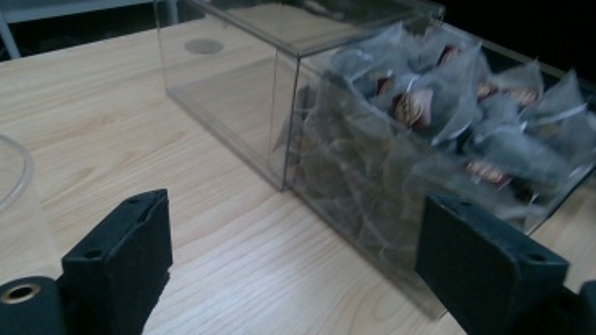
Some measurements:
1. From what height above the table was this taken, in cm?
The camera is at 19.4 centimeters.
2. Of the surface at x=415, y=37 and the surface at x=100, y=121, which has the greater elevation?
The surface at x=415, y=37 is higher.
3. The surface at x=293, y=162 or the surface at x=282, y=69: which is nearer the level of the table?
It's the surface at x=293, y=162.
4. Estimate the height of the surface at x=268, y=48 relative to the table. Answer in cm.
Its height is 10.4 centimeters.
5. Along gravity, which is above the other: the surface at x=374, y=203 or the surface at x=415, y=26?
The surface at x=415, y=26 is higher.
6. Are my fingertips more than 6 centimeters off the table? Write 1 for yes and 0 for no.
1
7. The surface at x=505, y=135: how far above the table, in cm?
It's 9.5 centimeters up.
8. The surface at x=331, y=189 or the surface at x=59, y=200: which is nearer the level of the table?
It's the surface at x=59, y=200.
